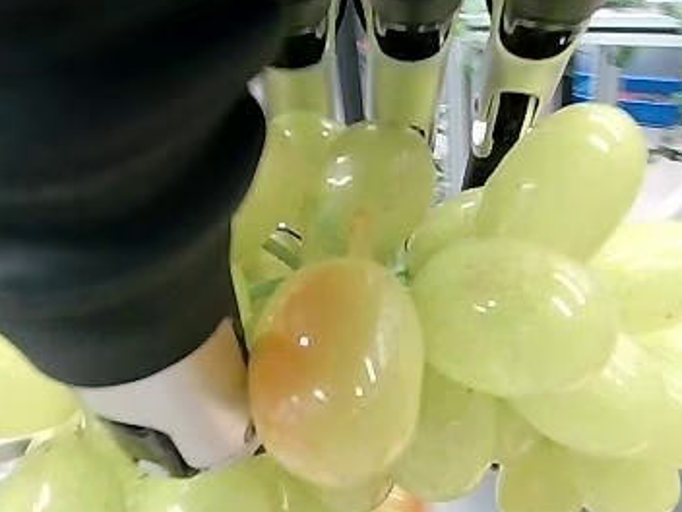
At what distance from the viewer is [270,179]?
13.3cm

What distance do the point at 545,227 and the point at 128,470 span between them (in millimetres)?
80

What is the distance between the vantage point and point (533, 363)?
0.293ft

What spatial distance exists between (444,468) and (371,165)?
6.0cm

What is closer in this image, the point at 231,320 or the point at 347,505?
the point at 231,320

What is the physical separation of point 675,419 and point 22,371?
111 mm

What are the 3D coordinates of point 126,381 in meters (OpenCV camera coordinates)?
(-0.024, 0.014, 0.068)

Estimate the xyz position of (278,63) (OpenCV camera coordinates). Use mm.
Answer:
(-14, -41, 141)

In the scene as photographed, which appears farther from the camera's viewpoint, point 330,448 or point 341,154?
point 341,154

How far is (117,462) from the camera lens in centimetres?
10.1

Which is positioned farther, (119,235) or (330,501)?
(330,501)

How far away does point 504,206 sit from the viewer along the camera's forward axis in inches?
4.06

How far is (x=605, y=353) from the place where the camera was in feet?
0.296

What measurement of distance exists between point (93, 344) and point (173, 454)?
30mm

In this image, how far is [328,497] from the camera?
0.354 feet

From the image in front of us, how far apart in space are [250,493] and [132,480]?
2.2 centimetres

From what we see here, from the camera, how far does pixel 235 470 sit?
0.309 feet

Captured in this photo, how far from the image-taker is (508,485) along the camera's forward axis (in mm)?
126

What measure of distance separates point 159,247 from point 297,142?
0.084 m

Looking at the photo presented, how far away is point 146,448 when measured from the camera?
0.083m

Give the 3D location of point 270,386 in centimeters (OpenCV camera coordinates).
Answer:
(-1.0, 1.8, 8.4)

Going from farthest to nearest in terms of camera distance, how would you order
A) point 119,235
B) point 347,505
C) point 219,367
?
point 347,505, point 219,367, point 119,235

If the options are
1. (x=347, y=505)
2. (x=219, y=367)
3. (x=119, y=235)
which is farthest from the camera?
(x=347, y=505)
